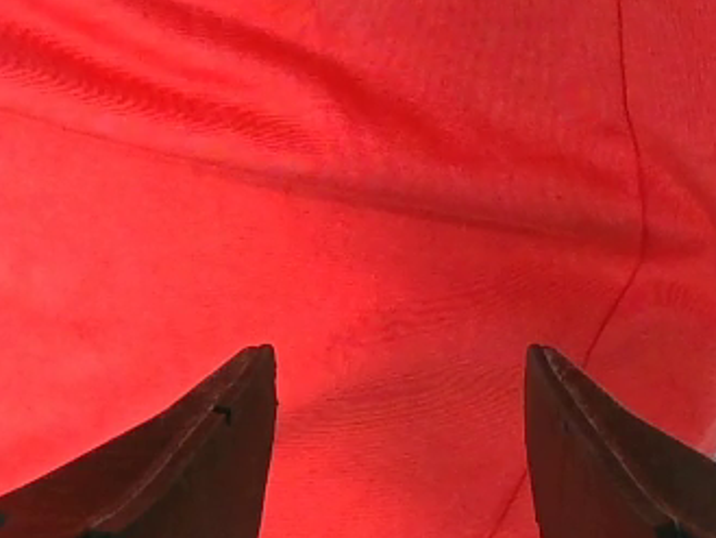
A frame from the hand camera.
What distance is the point at 501,314 from the camera at? No need to be exact. -> 20 centimeters
I need to know if the point at 177,16 is closer than 15 centimeters to the camera. (yes/no) -> no
Which sits closer to the camera, the point at 662,506 or the clothing at 146,49, in this frame? -> the point at 662,506
Which would the camera see as farther away: the point at 38,512 or the point at 188,375? -> the point at 188,375
Which of these is closer to the viewer: the point at 90,203 or the point at 244,491? -> the point at 244,491
Estimate how far the clothing at 146,49 lies from the point at 244,491 in the physical scene. No need to be exact. -> 13 centimeters
